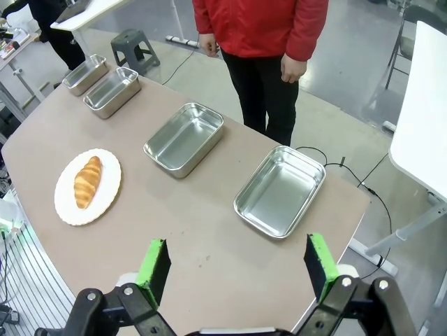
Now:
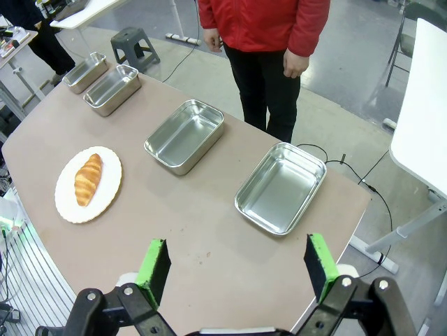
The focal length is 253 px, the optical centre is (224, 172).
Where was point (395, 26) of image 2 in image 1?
[395, 28]
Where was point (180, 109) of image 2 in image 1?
[180, 112]
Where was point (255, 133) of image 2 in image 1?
[254, 136]
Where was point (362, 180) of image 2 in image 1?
[361, 183]
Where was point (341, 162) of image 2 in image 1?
[341, 164]
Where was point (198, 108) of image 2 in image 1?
[198, 111]
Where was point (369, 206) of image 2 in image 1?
[368, 209]
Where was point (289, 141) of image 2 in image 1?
[288, 144]
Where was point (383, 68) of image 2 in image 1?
[382, 71]
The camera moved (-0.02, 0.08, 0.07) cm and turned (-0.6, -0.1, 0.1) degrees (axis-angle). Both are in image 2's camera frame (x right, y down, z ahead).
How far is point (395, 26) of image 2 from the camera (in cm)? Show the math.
In image 1: (395, 28)
Lens distortion: too large to triangulate
Depth ≈ 229.1 cm
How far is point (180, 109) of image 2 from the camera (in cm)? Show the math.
In image 1: (180, 112)
Lens distortion: small
Without the rotation = (180, 112) rotated by (0.6, 0.1, -0.1) degrees = (180, 109)
Disparity in x = 180 − 180 = 0 px, too small to triangulate
Depth ≈ 62.7 cm
